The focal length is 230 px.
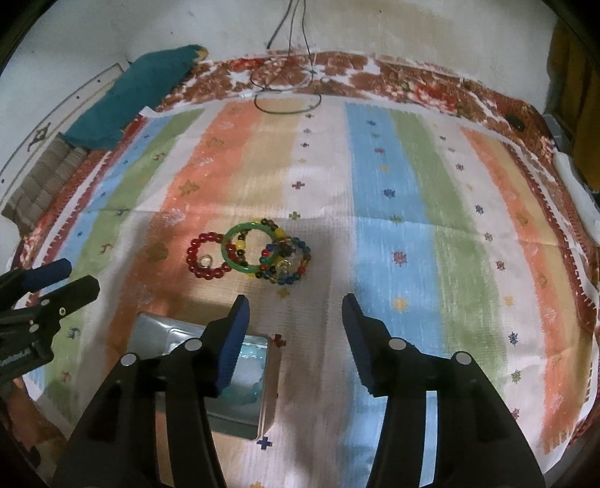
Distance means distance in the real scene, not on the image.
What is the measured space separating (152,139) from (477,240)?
75.6 centimetres

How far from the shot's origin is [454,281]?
0.254 meters

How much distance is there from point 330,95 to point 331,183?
372mm

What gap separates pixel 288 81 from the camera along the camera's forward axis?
586mm

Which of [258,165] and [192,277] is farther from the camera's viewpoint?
[258,165]

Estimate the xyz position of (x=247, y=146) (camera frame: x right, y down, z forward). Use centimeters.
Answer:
(-10.0, -19.2, 41.3)

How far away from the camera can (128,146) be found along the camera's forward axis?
485 mm

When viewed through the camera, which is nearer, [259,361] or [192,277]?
[259,361]

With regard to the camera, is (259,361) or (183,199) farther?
(183,199)

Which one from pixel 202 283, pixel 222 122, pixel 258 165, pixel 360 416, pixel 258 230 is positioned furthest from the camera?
pixel 222 122

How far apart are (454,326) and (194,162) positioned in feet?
1.656

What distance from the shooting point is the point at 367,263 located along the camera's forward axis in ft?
0.896

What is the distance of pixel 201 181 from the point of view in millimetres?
367

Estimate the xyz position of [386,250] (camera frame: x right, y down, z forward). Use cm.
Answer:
(11.1, 0.6, 28.1)

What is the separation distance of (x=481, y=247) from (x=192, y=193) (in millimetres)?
478

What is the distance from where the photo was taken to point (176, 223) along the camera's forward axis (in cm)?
31.9

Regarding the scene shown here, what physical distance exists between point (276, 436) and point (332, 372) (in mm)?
90

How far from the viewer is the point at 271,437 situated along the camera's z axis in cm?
17.1

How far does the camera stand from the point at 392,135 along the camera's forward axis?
16.82 inches

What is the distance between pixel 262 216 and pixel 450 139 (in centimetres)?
49.3

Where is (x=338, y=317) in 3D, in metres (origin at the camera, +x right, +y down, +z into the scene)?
(0.043, 0.077, 0.240)

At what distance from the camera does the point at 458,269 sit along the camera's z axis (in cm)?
26.2

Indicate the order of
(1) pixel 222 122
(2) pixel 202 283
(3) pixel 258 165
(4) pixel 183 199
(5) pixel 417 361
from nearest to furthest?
(5) pixel 417 361
(2) pixel 202 283
(4) pixel 183 199
(3) pixel 258 165
(1) pixel 222 122
